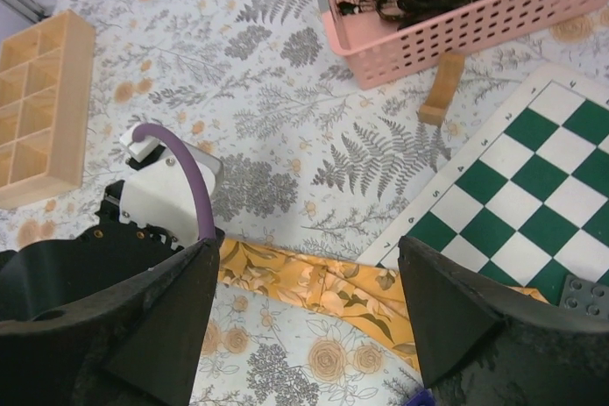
Prompt: gripper has to go right for the checkered board located at (528, 210)?
Response: Yes.

Prompt: how far is the checkered board located at (528, 210) in front of gripper along the direction its pointing
Report lengths in metres.
Response: 0.142 m.

